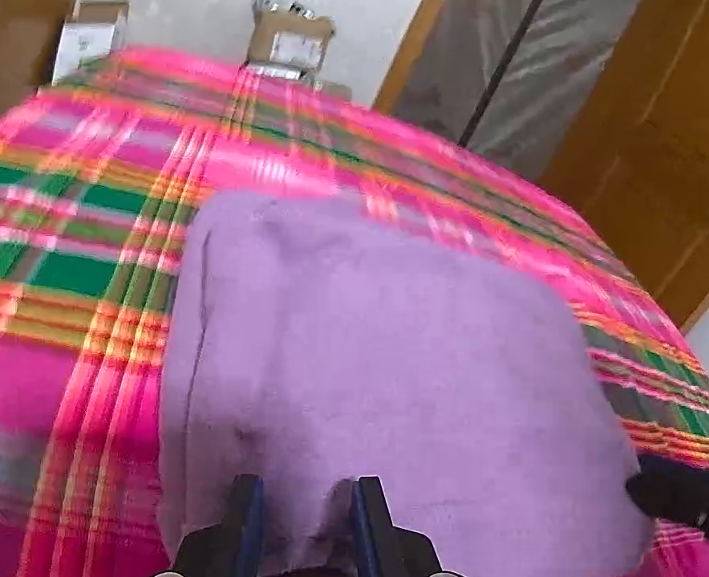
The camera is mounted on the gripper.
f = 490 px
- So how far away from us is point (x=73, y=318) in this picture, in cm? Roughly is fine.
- approx. 18 cm
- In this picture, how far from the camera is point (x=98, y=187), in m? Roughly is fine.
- approx. 0.26 m
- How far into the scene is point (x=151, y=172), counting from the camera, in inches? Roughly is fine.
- approx. 12 in
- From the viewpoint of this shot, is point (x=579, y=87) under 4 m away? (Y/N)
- Y
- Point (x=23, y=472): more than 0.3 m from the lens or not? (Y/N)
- N
